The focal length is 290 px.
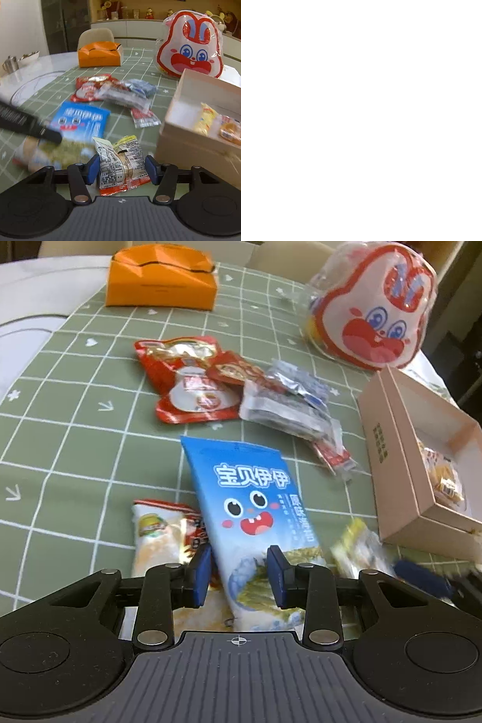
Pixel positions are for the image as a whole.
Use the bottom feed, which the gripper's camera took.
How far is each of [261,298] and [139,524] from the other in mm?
459

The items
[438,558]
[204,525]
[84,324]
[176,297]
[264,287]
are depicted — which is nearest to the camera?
[204,525]

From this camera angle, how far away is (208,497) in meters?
0.17

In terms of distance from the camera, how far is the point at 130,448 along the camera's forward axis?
21.4 cm

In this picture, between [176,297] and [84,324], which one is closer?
[84,324]

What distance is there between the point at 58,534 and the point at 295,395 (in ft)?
0.77

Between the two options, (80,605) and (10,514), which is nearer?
(80,605)

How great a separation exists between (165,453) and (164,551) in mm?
88

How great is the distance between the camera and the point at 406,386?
0.998ft

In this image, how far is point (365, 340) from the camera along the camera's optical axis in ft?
1.14

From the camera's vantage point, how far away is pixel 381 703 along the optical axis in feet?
0.12

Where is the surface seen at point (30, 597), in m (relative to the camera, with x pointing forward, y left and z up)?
(0.136, 0.132, -0.073)

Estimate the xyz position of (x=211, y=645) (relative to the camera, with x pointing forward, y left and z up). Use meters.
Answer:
(0.058, 0.006, -0.037)

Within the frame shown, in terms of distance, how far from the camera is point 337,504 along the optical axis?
0.797 feet

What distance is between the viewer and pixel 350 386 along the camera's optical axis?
1.173 ft

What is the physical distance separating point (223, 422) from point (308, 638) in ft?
0.71

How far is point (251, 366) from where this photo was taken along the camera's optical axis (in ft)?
0.94
